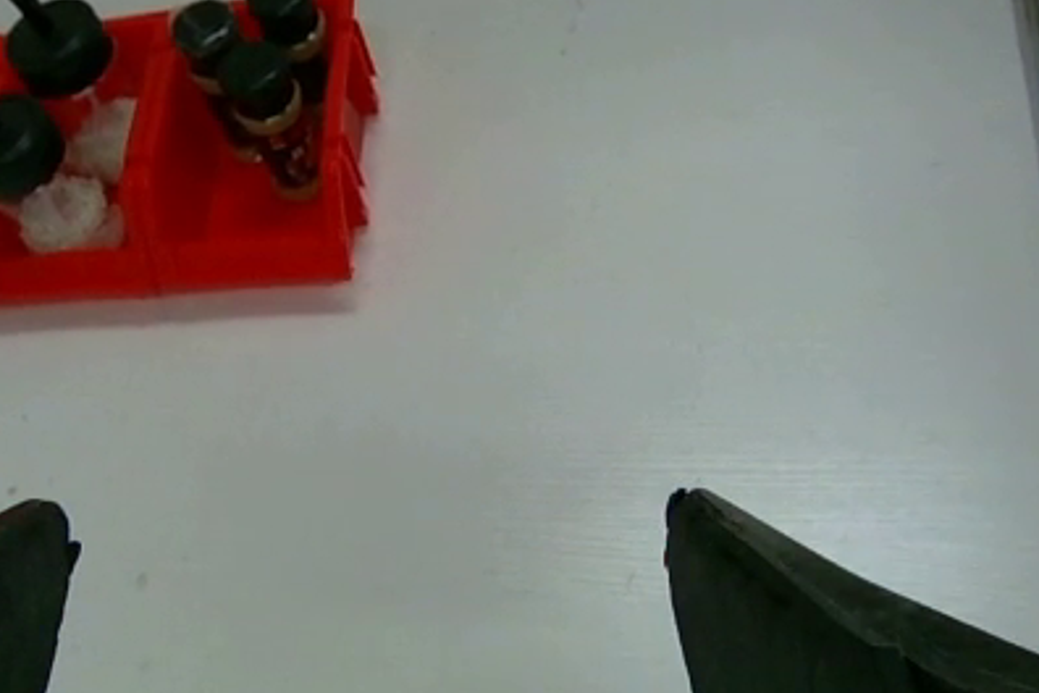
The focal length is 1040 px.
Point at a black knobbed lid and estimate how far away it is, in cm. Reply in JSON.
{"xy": [61, 51], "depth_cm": 60.5}
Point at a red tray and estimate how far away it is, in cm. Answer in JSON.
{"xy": [205, 216], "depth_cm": 65.5}
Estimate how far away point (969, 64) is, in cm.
59.2
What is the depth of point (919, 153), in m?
0.572
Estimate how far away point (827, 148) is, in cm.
58.8
